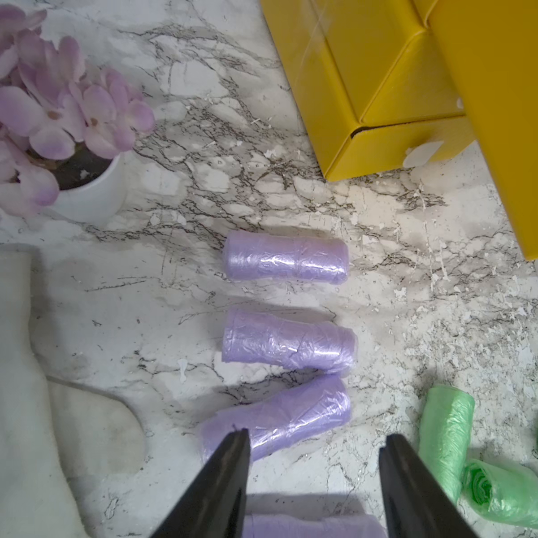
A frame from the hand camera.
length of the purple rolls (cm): 10
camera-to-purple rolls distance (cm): 22
